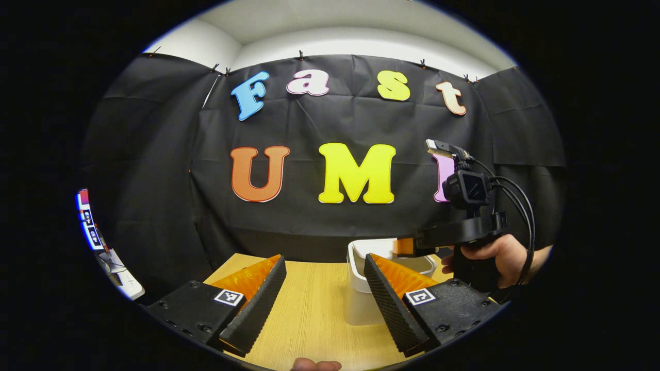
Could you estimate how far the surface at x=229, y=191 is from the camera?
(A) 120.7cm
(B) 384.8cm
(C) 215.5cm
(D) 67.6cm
D
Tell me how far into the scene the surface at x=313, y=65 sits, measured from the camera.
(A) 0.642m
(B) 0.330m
A
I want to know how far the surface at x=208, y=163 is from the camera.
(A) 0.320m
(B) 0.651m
B
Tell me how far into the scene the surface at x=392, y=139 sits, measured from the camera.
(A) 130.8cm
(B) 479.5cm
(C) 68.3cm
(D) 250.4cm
C
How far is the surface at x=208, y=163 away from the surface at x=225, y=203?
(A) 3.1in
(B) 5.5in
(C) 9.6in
C
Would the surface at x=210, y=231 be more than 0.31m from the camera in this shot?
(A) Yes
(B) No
A
